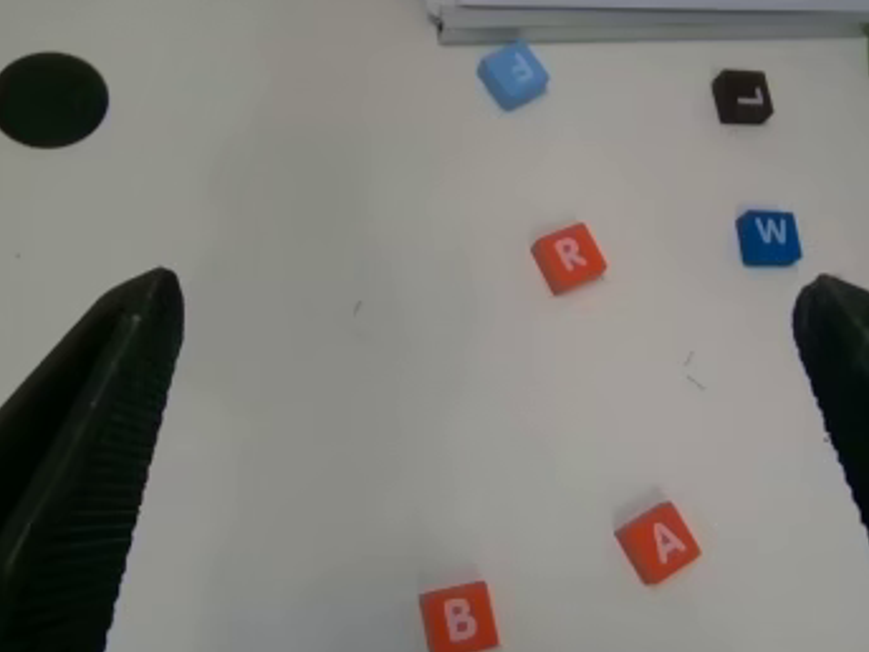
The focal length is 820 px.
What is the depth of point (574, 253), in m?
0.437
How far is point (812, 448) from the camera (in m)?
0.445
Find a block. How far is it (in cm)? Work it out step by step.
Location: (461, 622)
Edges: (426, 628), (490, 614)
Size in pixels = √((490 − 426)² + (628 − 614)²) = 66 px
Actual size ≈ 3.0 cm
Depth = focal length × actual size / size in pixels = 820 × 3.0 / 66 = 37.3 cm
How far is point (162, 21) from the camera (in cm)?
45.2
